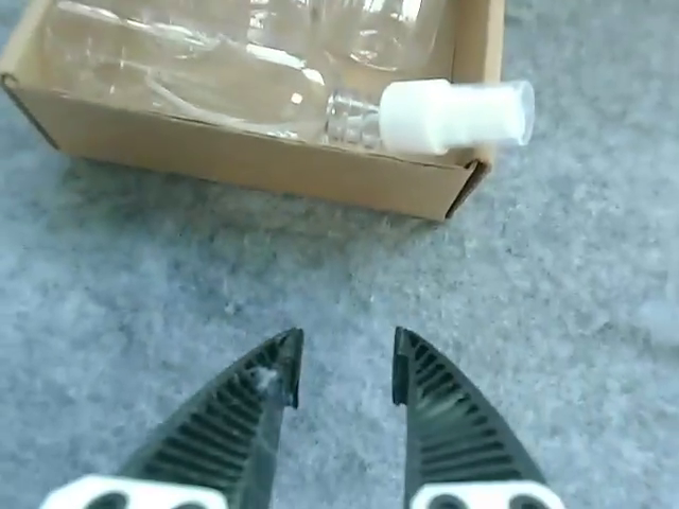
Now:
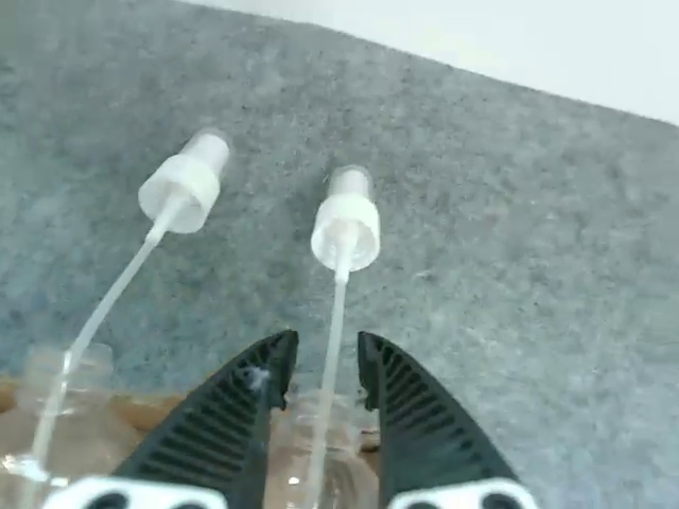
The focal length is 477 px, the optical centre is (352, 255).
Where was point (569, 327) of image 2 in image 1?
out of view
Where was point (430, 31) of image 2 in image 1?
out of view
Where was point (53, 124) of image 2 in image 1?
out of view
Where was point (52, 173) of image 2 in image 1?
out of view
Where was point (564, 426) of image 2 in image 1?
out of view
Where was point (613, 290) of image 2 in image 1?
out of view
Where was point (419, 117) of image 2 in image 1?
out of view
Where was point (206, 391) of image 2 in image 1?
on the gripper
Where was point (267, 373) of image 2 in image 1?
on the gripper
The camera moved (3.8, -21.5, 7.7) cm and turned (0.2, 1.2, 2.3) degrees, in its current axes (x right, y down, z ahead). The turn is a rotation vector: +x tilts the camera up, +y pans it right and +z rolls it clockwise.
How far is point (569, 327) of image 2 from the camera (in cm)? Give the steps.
Same point in image 1: out of view, so can't triangulate
Estimated depth ≈ 18.6 cm
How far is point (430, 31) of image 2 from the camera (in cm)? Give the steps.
Same point in image 1: out of view, so can't triangulate
Estimated depth ≈ 22.2 cm
